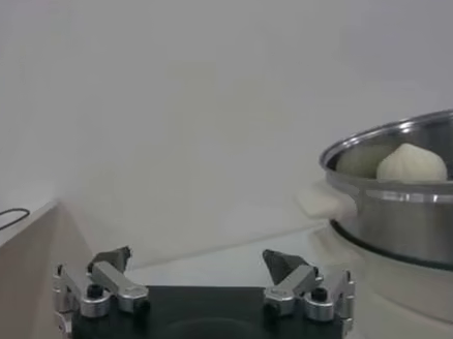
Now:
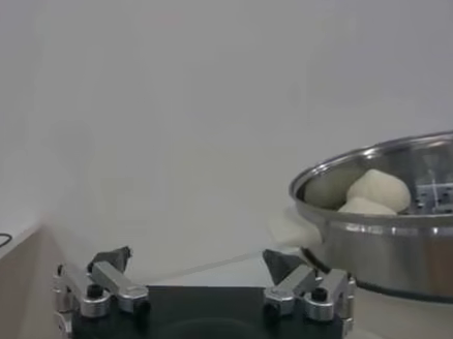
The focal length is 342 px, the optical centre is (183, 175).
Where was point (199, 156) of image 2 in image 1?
[218, 133]
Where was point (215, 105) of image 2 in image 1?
[236, 81]
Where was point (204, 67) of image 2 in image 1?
[225, 41]
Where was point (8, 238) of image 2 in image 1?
[26, 213]
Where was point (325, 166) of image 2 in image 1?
[357, 140]
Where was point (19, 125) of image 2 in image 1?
[35, 100]
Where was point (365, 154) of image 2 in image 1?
[401, 127]
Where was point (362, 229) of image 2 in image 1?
[400, 198]
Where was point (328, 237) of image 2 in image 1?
[363, 206]
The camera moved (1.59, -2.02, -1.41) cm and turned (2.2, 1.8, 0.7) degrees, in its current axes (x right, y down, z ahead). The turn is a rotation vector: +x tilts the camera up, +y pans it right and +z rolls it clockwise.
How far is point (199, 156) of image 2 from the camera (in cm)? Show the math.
Match in image 1: (218, 133)
Lens distortion: small
Corrected for the turn = (218, 133) rotated by (-2.2, -1.8, -0.7) degrees = (207, 146)
Shift in y = 146 − 156 = -10 px
Pixels from centre = 146 − 175 = -29 px
Depth = (focal length × move down − pixels from centre × move ahead) / shift = (342 × (-2.02) − (-29) × (-1.41)) / (-10) = (-690.84 − 40.89) / (-10) = -731.73 / (-10) = 73.2 cm
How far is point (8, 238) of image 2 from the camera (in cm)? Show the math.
Match in image 1: (26, 213)
Lens distortion: small
Corrected for the turn = (26, 213) rotated by (-2.2, -1.8, -0.7) degrees = (13, 229)
Shift in y = 229 − 238 = -9 px, too small to triangulate
Estimated depth ≈ 63.8 cm
